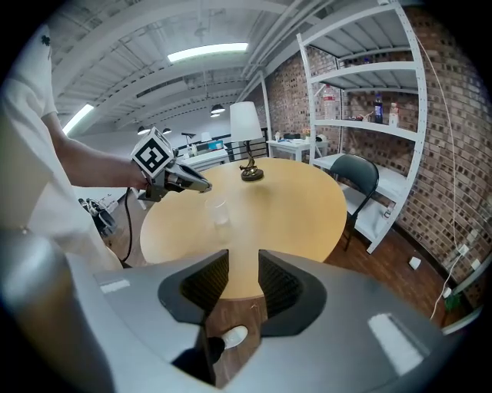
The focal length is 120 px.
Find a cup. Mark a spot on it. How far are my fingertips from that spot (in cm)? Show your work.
Where the fingertips would meet: pixel (239, 249), depth ≈ 10.7 cm
Cup: pixel (219, 208), depth ≈ 33.2 cm
Forward = object depth − fingertip depth = 33.2 − 10.7 = 22.5 cm
Right of the fingertips ≈ -7.1 cm
Down from the fingertips ≈ -1.5 cm
Total distance = √(forward² + right² + down²) = √(22.5² + (-7.1)² + (-1.5)²) = 23.6 cm
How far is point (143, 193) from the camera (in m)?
0.23
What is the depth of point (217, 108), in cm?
365.3
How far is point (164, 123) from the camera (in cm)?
495.2
